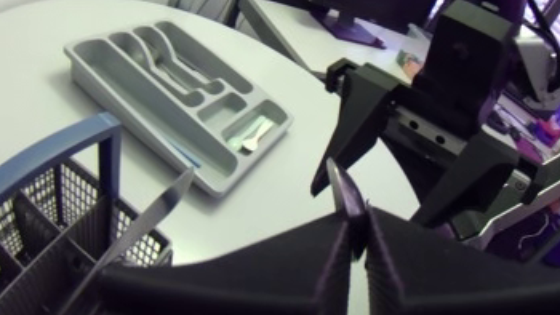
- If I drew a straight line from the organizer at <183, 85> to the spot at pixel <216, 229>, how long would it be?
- 31.7cm
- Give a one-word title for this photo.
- Cutlery
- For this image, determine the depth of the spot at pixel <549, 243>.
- 151.7cm
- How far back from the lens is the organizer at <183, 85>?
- 66.9cm
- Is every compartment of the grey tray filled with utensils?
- No, some are empty.
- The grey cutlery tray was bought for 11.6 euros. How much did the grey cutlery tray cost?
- The grey cutlery tray cost 11.6 euros.
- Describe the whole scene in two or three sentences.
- A black robotic gripper reaches over a white table, with a piece of cutlery held near its tips. On the table are a grey cutlery tray with some utensils in it and a dark mesh basket with a blue-grey handle. Behind them are another white surface with a monitor stand and some purple-lit clutter.
